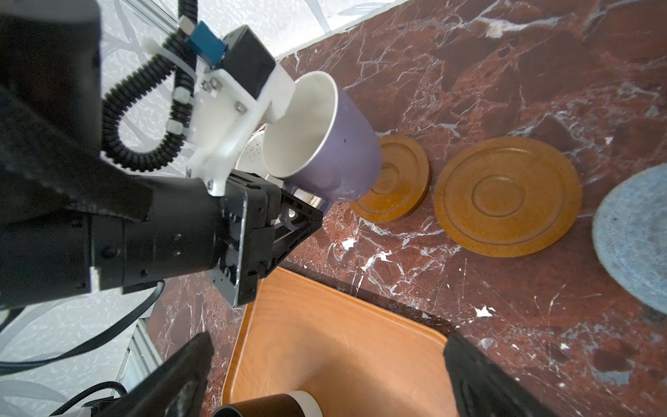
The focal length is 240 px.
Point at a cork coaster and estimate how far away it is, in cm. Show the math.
Position in the image: (508, 187)
Endpoints: (499, 137), (516, 256)
Span in pixels = √((516 - 499)² + (256 - 137)²) = 120 px
Actual span ≈ 10.7 cm
Distance = focal length · actual span / span in pixels = 240 · 10.7 / 120 = 21.4 cm
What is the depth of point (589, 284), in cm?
17.6
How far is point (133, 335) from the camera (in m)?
0.658
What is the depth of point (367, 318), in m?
0.267
